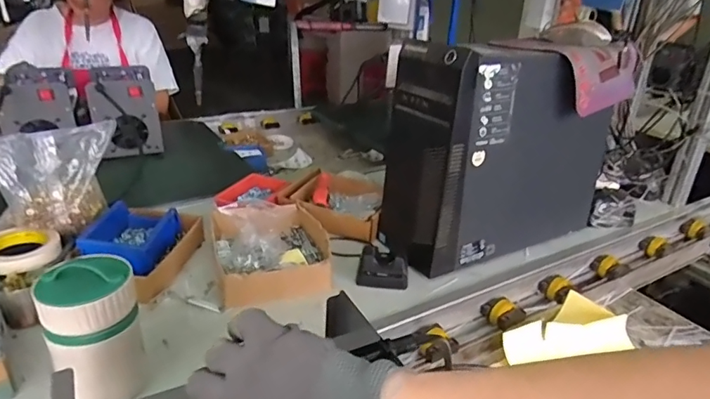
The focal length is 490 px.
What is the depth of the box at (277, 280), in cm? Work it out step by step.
Edges: (214, 256), (331, 256)
Actual size ≈ 20.1 cm
Size in the image = 331 − 214 = 117 px
Depth = focal length × actual size / size in the image = 490 × 20.1 / 117 = 84.2 cm
